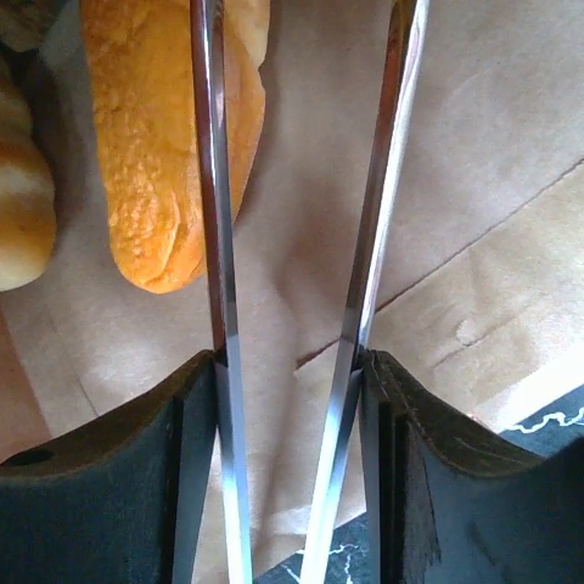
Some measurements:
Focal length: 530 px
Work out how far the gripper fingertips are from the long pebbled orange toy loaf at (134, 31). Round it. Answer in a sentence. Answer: The distance from the fingertips to the long pebbled orange toy loaf at (134, 31) is 0.10 m.
